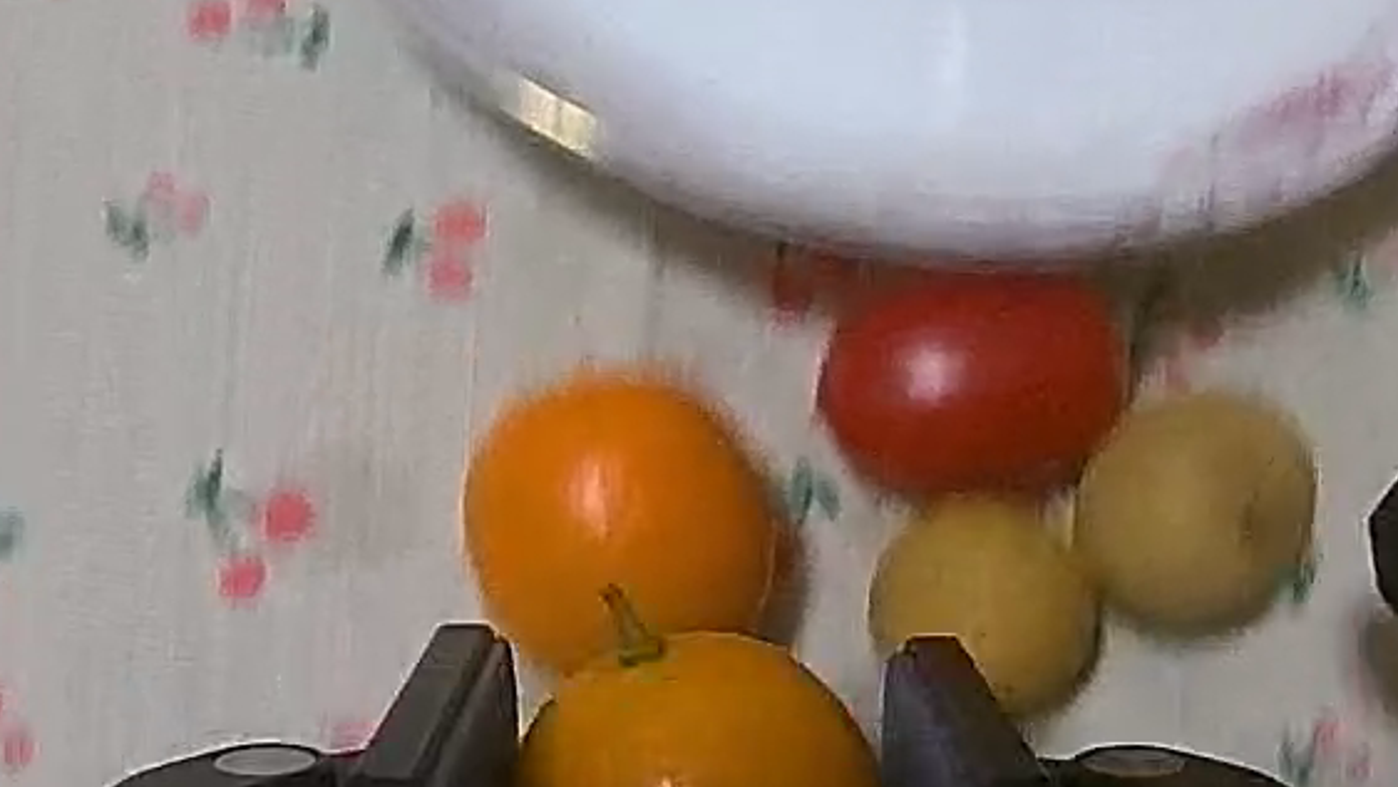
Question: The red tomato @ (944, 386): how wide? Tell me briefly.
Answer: The red tomato @ (944, 386): about 2.5 cm.

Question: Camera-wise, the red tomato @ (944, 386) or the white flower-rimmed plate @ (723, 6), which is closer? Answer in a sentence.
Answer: The red tomato is closer.

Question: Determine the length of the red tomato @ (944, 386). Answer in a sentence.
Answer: I'd put the red tomato @ (944, 386) at 3.7 cm.

